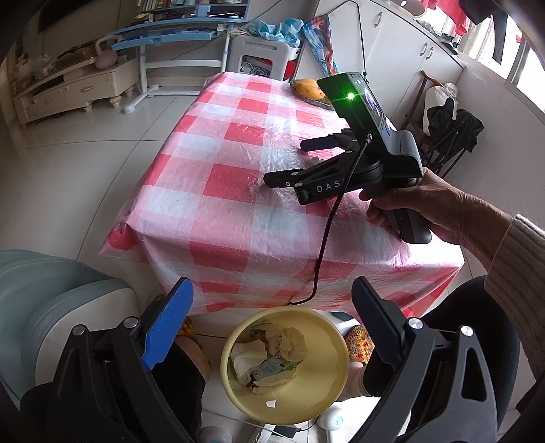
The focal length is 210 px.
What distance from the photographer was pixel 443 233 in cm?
17.3

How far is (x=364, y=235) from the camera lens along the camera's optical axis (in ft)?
0.77

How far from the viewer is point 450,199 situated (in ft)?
0.46

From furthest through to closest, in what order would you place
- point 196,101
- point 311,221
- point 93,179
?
point 93,179 → point 196,101 → point 311,221

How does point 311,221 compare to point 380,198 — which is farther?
point 311,221

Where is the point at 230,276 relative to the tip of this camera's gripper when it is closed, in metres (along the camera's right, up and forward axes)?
(-0.048, -0.031, 0.115)

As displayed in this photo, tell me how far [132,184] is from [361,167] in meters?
0.86

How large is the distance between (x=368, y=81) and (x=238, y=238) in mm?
1464

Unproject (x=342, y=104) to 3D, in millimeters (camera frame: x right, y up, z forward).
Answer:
(61, 100, 153)

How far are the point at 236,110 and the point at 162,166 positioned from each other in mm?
188

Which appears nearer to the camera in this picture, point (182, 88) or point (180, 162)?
point (180, 162)

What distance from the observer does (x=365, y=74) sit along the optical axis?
39.82 inches

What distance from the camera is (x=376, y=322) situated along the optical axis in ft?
0.26

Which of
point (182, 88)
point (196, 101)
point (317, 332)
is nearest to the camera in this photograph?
point (196, 101)

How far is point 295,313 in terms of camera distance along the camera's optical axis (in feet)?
1.17

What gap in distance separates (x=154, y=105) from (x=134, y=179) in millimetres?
727

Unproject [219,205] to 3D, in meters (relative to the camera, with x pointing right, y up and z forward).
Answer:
(-0.053, 0.016, 0.213)

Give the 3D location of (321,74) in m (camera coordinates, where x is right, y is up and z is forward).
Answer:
(0.317, 0.928, 1.064)

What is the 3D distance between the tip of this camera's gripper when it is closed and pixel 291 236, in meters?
0.09

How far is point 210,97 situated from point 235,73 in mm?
183

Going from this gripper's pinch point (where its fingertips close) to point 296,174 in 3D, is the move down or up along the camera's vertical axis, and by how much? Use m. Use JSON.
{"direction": "up", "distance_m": 0.082}

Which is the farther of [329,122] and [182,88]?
[182,88]

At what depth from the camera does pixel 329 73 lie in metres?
1.01

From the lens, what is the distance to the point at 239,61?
3.292 ft

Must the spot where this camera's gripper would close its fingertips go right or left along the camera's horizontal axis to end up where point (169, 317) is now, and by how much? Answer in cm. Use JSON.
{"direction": "left", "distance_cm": 4.6}

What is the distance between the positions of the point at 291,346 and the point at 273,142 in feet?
1.39

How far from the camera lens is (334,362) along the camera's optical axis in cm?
32.1
